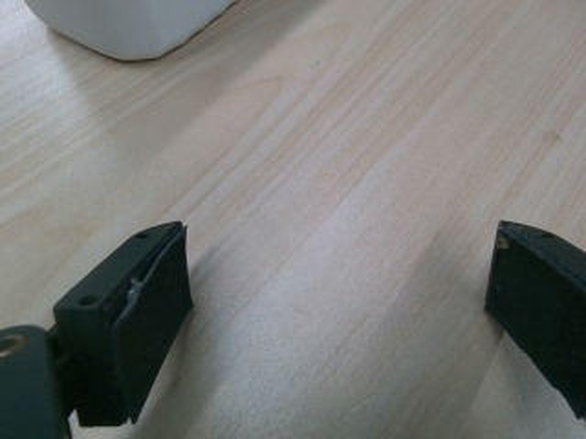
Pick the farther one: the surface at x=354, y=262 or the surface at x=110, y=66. the surface at x=110, y=66
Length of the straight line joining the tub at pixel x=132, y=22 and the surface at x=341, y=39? around 3.0 in
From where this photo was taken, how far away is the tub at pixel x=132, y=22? around 5.3 in
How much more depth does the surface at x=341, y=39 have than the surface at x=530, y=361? around 2.3 in
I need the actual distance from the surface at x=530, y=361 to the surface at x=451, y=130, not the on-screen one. around 2.9 in
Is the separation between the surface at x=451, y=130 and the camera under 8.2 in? yes
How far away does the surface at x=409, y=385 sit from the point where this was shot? around 3.7 in
